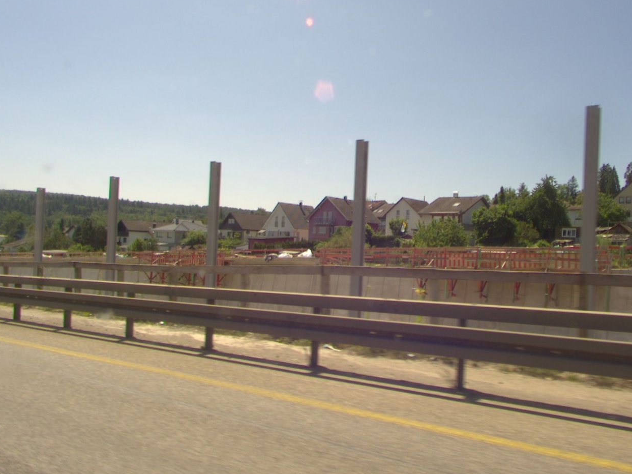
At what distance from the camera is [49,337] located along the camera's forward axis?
8813mm

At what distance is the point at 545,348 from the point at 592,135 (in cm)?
2189

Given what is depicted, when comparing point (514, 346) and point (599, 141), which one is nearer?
point (599, 141)

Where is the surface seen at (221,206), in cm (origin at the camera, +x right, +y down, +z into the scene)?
(-271, -86, 1486)

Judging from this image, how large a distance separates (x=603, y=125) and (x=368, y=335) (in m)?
27.1

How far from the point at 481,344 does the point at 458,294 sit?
3304 millimetres

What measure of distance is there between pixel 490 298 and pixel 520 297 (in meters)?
1.80

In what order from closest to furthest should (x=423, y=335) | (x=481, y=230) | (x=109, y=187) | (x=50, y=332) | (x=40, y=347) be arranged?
(x=40, y=347)
(x=50, y=332)
(x=109, y=187)
(x=423, y=335)
(x=481, y=230)

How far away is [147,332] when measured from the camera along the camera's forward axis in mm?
9407

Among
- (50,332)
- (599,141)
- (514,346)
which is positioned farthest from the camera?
(514,346)

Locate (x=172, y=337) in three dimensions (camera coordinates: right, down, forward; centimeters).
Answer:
(-243, 165, 874)

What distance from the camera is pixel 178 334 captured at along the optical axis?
906cm

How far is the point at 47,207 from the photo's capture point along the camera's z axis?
2081 centimetres

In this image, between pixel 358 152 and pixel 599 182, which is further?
pixel 358 152

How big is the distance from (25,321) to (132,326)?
331 cm

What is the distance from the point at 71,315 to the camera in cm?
1012

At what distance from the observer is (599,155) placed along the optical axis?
864 centimetres

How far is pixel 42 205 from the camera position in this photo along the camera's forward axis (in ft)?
68.3

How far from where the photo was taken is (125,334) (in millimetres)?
9055

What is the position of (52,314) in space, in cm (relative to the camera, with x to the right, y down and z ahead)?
(-592, 169, 1182)

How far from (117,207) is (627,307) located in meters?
25.1

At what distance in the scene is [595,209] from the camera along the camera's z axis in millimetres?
8605
